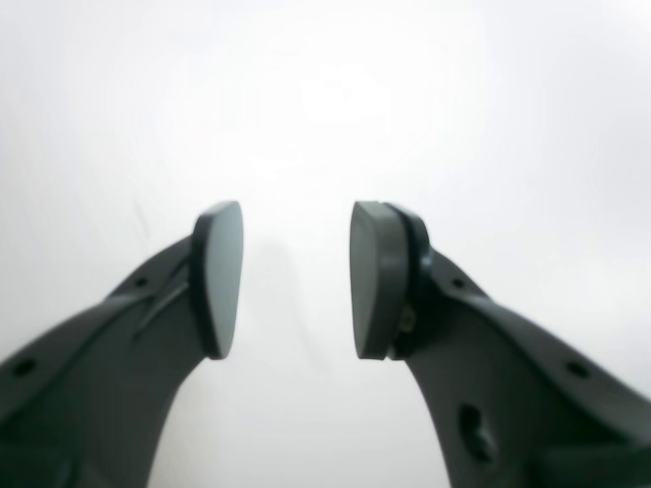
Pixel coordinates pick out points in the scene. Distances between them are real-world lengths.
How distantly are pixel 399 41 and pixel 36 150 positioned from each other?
0.22 meters

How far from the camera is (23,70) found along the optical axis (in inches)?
8.42

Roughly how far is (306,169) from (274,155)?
19mm

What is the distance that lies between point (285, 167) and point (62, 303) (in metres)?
0.13

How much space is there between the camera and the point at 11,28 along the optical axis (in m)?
0.23

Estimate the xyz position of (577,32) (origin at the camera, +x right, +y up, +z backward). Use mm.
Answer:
(157, 132, -237)

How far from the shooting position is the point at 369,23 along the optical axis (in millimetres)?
238

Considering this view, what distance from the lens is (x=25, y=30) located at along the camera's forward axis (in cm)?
22.5

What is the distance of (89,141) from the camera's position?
19.7cm

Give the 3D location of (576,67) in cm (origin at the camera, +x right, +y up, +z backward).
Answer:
(15.1, 10.7, -23.0)

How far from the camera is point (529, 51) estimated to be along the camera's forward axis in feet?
0.77

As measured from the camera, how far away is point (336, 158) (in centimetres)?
20.6

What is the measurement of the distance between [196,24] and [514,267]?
0.768ft

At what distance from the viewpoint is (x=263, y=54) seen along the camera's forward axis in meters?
0.22

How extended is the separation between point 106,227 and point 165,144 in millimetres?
54

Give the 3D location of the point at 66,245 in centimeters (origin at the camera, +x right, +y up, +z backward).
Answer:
(-13.0, 0.0, -17.8)

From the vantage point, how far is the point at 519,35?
23.7 cm

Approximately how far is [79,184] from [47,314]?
6.9cm
